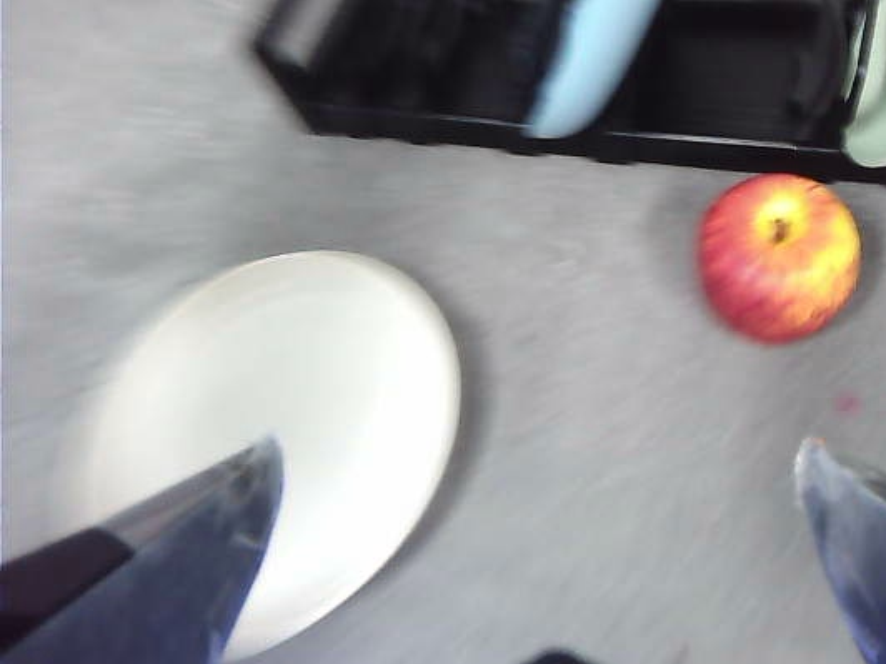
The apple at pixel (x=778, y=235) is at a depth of 32.0 cm.
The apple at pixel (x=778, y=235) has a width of 6.6 cm.
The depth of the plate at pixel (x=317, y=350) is 41.8 cm.
